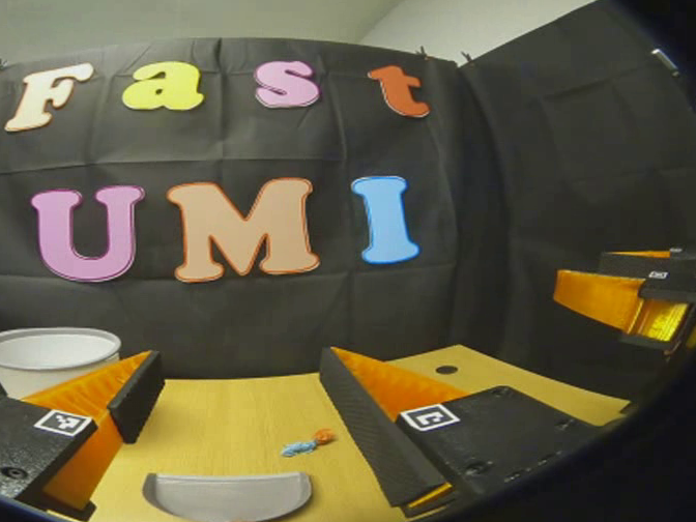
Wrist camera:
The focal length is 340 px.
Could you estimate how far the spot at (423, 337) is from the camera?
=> 35.1 in
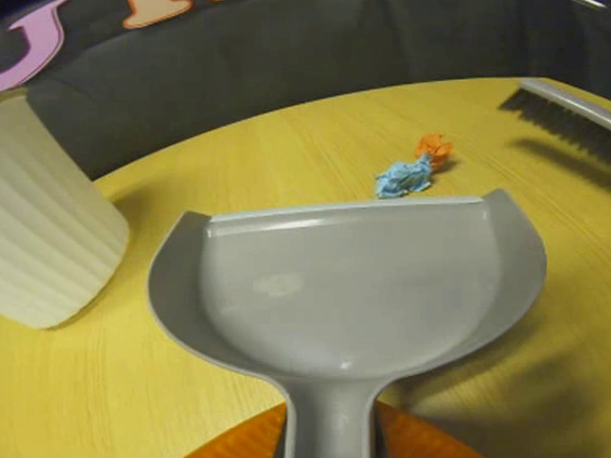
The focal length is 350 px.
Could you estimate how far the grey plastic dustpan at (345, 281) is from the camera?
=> 7.1 in
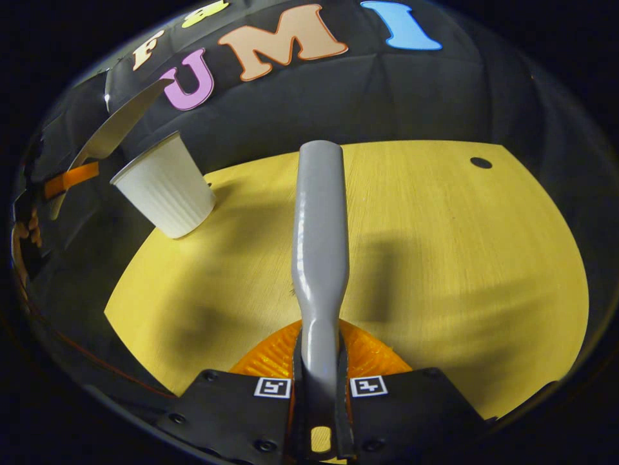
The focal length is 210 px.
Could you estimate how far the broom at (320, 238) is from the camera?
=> 4.2 in
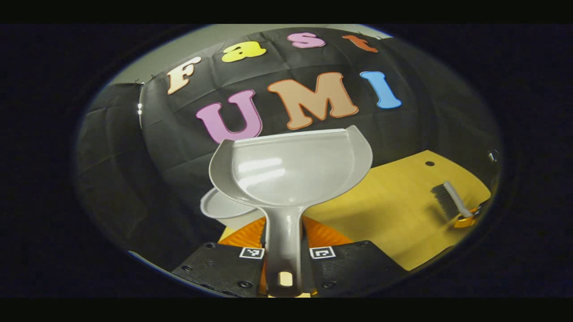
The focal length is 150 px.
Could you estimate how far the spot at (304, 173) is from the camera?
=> 6.6 in
